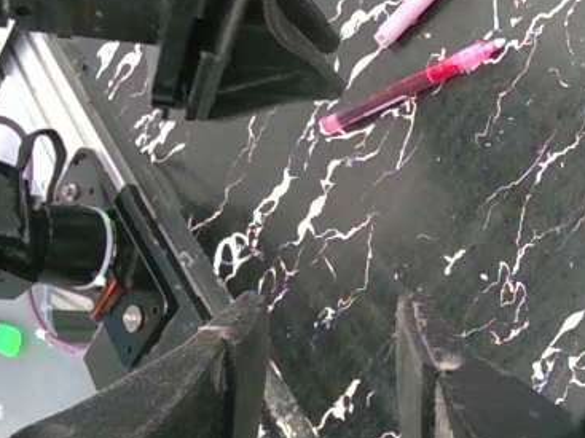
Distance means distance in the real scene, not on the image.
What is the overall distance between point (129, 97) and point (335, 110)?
0.233 metres

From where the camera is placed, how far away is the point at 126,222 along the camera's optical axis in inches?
21.77

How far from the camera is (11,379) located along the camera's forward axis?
655 mm

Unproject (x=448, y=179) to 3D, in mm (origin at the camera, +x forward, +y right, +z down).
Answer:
(351, 81, -21)

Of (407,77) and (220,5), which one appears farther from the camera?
(407,77)

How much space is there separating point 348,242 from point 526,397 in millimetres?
309

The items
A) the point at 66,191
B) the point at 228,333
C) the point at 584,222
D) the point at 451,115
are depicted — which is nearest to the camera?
the point at 228,333

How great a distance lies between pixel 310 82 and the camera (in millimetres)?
343

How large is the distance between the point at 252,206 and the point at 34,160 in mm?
318

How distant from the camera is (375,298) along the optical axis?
14.74 inches

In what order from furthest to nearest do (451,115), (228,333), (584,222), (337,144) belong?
(337,144)
(451,115)
(584,222)
(228,333)

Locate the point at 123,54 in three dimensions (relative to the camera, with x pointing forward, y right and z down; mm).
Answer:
(599, -140, -138)

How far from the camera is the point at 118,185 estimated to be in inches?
22.64

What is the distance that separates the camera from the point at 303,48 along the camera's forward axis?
12.57 inches

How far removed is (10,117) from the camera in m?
0.737

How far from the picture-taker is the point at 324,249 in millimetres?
406

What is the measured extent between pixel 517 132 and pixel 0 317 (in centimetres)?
54.2

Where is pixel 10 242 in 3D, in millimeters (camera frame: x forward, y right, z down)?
(473, -183, 16)

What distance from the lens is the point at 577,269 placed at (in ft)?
0.972

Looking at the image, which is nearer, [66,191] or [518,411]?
[518,411]

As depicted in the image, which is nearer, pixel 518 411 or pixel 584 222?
pixel 518 411

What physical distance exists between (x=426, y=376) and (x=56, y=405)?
0.557 meters

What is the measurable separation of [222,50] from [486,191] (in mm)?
144
